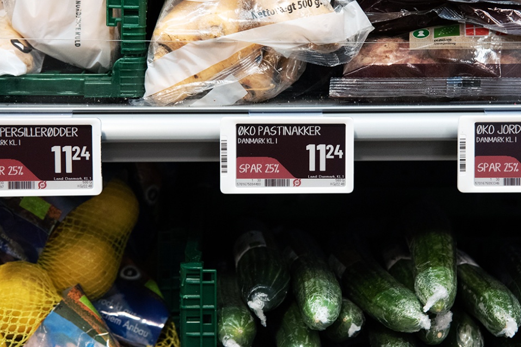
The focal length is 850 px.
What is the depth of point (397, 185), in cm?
105.7
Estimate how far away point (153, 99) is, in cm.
78.0
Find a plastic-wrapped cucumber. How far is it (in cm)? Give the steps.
Pixel: (432, 259)
Opposite edges: (424, 205), (440, 313)
Size in pixels = √((440 - 424)² + (313 - 205)²) = 109 px
Real size ≈ 11.0 cm
Depth = focal length · real size / size in pixels = 850 · 11.0 / 109 = 85.8 cm
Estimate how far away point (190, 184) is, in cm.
104.4
